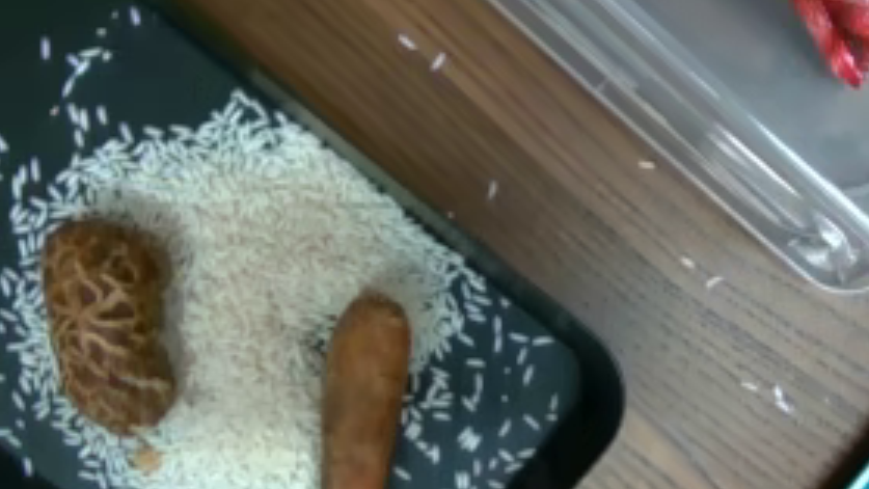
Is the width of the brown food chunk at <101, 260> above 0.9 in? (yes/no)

Yes

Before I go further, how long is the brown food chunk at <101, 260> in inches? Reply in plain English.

The span of the brown food chunk at <101, 260> along its longest direction is 2.6 in.

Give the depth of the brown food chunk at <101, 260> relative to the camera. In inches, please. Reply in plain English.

Relative to the camera, the brown food chunk at <101, 260> sits at a depth of 12.2 in.

